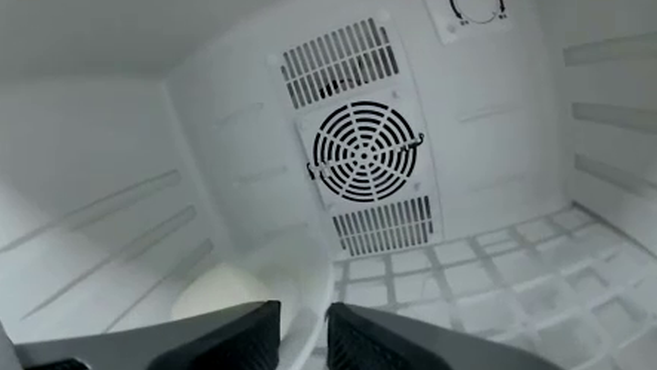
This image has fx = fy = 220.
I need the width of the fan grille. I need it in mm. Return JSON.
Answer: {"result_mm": 85}
